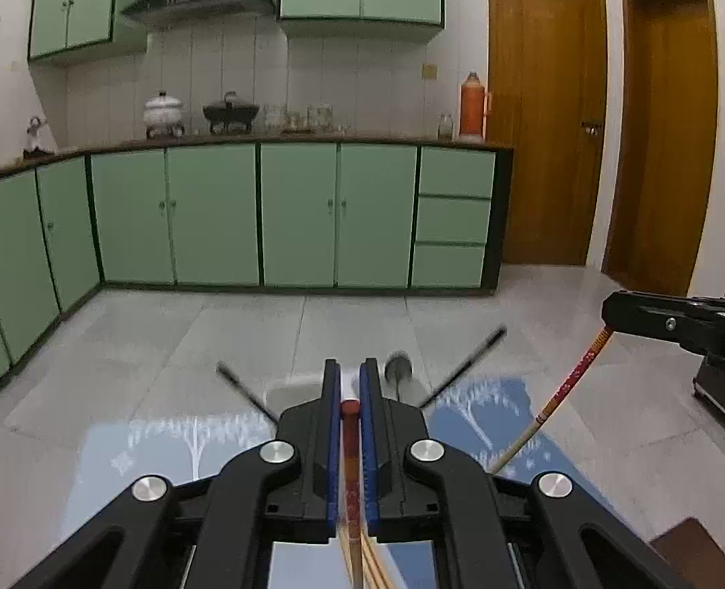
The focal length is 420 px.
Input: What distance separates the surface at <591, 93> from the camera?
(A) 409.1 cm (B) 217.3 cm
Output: B
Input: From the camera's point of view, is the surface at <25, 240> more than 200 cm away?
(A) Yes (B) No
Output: B
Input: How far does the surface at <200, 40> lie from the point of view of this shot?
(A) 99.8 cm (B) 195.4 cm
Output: B
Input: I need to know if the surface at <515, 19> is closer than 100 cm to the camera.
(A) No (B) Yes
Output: A
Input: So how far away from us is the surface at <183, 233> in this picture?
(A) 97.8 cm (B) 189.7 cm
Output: B
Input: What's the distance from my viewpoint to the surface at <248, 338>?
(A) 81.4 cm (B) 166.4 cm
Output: B
